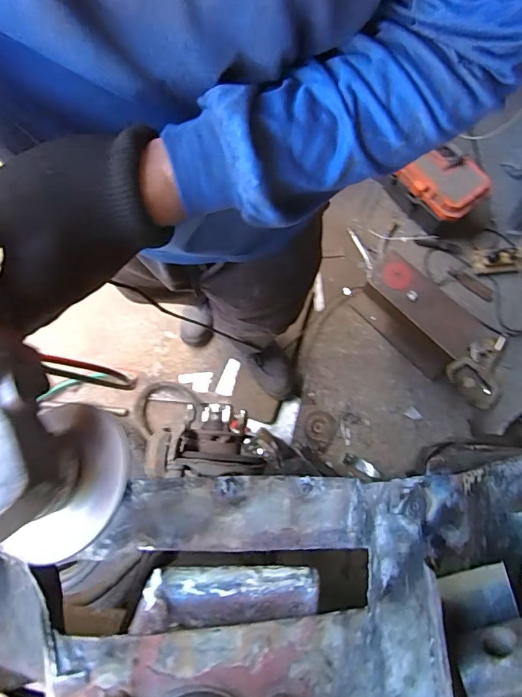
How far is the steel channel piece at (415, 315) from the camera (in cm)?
126.7
